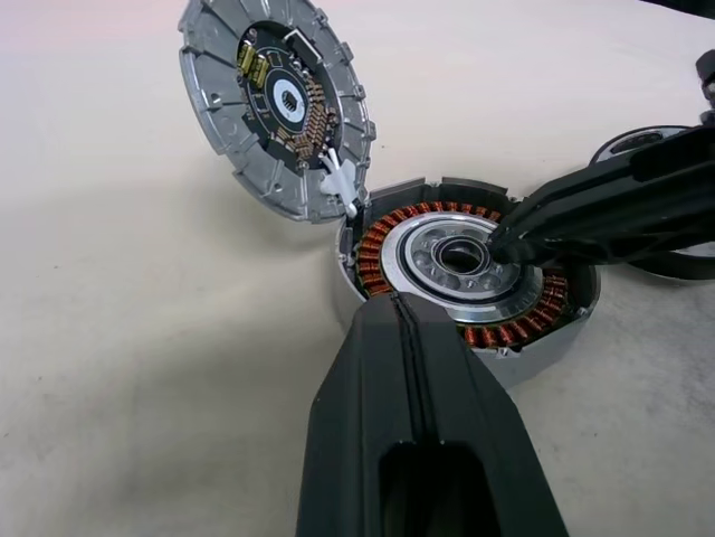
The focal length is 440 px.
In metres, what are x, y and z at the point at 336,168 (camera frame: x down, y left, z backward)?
(-0.040, 0.007, -0.171)

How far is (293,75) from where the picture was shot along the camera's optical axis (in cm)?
16.6

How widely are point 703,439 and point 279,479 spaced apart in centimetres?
13.5

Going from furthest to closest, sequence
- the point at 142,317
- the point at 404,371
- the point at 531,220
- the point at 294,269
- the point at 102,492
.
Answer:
the point at 294,269
the point at 142,317
the point at 531,220
the point at 102,492
the point at 404,371

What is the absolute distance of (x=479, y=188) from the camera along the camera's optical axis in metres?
0.192

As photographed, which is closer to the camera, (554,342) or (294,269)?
(554,342)

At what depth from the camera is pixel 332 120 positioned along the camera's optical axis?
17.9cm

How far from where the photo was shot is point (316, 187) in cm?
16.0

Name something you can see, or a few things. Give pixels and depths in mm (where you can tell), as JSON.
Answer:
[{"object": "lid", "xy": [274, 106], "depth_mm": 154}, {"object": "spoked rotor", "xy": [645, 140]}]

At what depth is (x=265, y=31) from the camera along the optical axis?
0.157 meters

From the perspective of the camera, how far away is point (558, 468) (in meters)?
0.132

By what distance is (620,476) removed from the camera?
0.430 feet

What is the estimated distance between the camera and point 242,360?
15.6cm

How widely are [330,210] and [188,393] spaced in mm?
80

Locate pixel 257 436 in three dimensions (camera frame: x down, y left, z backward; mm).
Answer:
(52, 31, -136)

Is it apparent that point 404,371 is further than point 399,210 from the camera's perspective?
No

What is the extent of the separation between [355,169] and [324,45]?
0.052 m

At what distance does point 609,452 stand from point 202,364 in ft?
0.448
